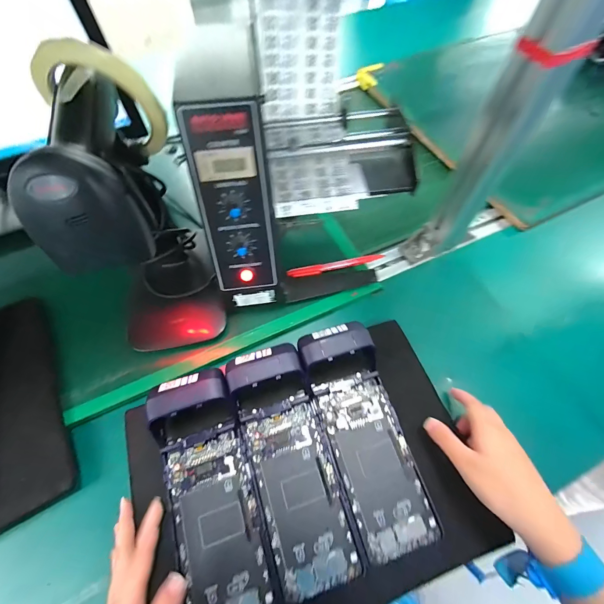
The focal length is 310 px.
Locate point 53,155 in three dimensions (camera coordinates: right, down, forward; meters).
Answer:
(-0.150, -0.088, 0.189)

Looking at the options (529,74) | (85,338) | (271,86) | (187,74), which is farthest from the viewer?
(187,74)

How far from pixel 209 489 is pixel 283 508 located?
0.244ft

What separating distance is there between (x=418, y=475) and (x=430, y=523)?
0.040m

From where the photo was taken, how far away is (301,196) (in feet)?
1.031

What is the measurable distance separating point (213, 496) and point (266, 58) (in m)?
0.431

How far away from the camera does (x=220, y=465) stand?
0.314 metres

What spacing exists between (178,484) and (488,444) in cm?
29.3

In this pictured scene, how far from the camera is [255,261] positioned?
13.24 inches

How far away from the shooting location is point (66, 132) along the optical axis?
0.219 m

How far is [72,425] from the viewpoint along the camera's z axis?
34.1 centimetres

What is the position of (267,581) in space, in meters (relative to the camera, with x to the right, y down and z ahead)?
(-0.031, 0.246, 0.276)

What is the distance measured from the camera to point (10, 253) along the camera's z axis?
43.8 cm

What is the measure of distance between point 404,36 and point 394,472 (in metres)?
1.332

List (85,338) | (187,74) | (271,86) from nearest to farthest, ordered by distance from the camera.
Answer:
1. (271,86)
2. (85,338)
3. (187,74)

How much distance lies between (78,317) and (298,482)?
1.056 ft

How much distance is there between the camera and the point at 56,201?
0.188m

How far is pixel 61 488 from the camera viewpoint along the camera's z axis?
30.6 cm

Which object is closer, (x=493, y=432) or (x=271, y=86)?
(x=493, y=432)

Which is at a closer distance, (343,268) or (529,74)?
(529,74)

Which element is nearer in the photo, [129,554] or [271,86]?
[129,554]

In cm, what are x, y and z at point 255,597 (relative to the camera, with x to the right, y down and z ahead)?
(-4.0, 25.5, 27.0)

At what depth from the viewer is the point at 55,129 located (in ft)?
0.706
